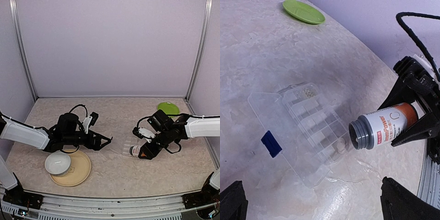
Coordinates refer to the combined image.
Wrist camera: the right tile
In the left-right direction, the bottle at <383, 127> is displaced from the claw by 4in right.
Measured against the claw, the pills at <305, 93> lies left.
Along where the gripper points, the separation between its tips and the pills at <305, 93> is 8in.
